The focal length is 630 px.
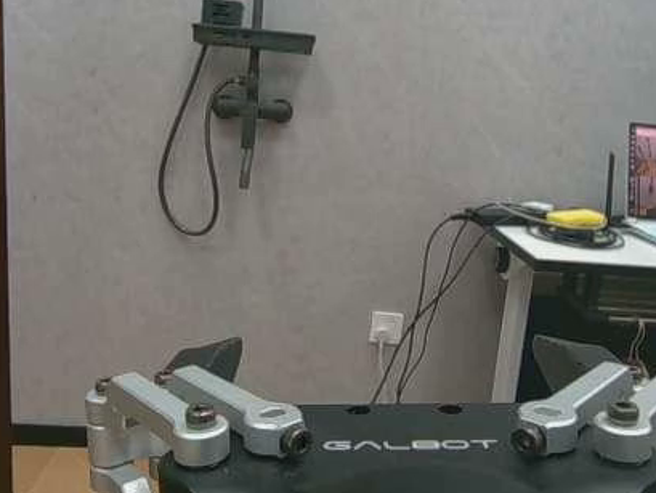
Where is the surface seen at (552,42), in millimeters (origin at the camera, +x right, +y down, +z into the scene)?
(571, -517, 1547)

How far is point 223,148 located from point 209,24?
0.312 meters

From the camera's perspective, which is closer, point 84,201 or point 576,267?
point 576,267

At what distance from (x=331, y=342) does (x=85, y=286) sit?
2.131 ft

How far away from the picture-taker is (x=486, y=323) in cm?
170.2

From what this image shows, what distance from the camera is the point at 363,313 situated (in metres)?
1.700

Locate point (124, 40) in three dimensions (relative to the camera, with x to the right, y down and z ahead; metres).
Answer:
(-0.488, -0.494, 1.507)

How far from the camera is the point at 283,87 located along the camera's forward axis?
1.551 metres

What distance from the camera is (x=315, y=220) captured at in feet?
5.363

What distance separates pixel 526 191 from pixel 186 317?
37.38 inches

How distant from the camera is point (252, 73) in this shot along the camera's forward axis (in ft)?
4.830

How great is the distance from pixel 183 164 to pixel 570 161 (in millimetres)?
997

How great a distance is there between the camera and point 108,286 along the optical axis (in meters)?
1.652

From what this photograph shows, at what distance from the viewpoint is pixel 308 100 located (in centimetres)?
156.1

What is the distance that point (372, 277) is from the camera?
1677 mm

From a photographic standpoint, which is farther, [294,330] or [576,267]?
[294,330]

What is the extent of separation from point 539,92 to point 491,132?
0.525ft

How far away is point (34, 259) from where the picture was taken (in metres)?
1.626

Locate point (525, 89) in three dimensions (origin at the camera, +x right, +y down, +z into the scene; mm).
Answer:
(506, -403, 1573)

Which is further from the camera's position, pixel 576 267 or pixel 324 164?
pixel 324 164

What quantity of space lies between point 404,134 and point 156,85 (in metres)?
0.625
